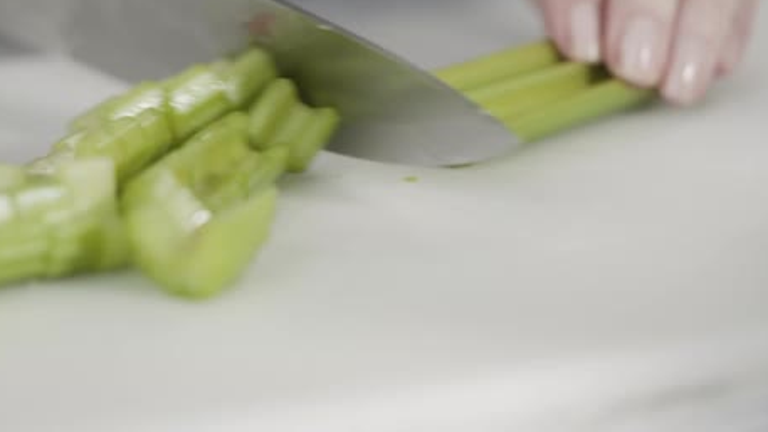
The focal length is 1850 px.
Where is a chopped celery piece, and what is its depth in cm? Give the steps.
Location: (197, 239)
Endpoints: (133, 242), (269, 232)
Span in the image = √((269 − 133)² + (242 − 232)²) = 136 px
Real span ≈ 3.2 cm
Depth = focal length × real span ÷ span in the image = 1850 × 3.2 ÷ 136 = 43.5 cm
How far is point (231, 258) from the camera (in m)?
0.435
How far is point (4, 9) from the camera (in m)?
0.576
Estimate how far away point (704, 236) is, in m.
0.465
